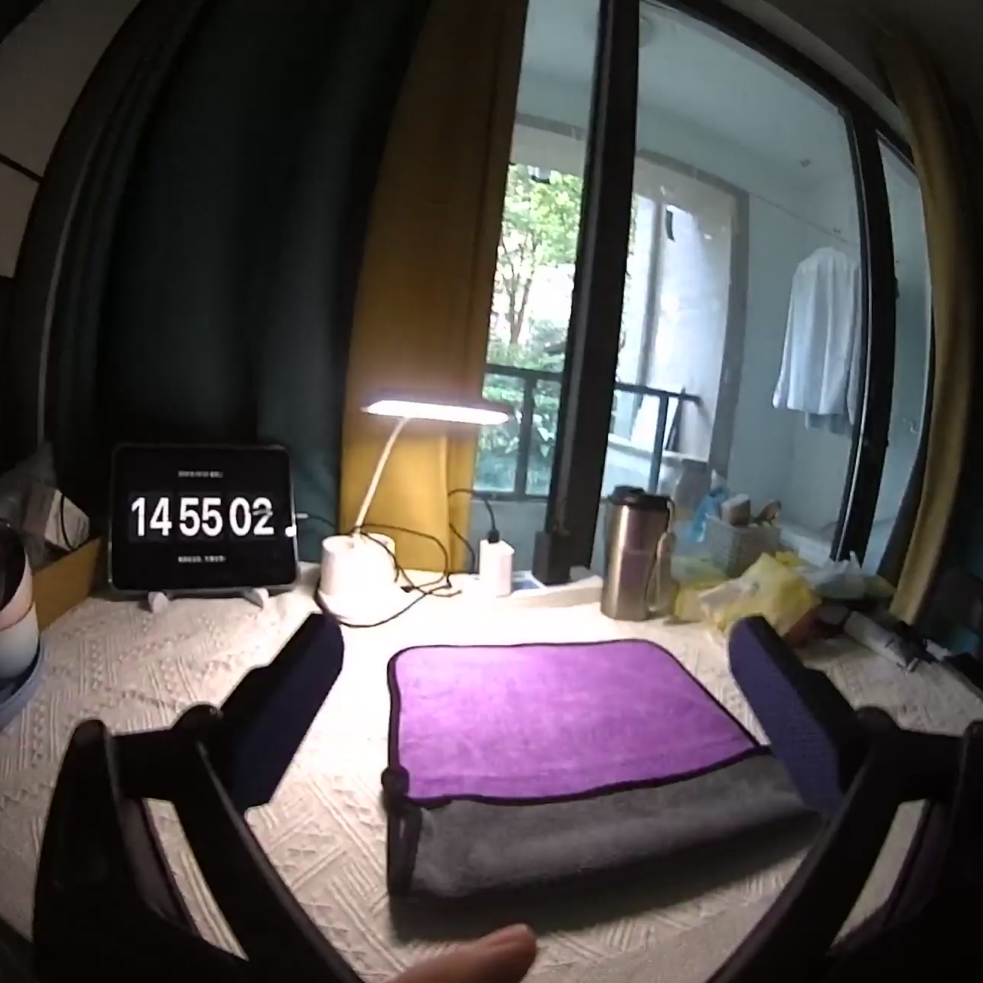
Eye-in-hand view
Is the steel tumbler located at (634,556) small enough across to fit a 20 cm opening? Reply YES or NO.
YES

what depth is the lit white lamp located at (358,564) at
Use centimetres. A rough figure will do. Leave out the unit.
51

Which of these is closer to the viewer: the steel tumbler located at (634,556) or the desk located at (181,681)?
desk

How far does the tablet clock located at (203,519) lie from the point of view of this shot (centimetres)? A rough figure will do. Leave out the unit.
45

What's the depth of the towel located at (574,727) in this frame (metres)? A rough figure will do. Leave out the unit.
0.35

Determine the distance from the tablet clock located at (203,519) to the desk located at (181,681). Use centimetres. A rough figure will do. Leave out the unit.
22

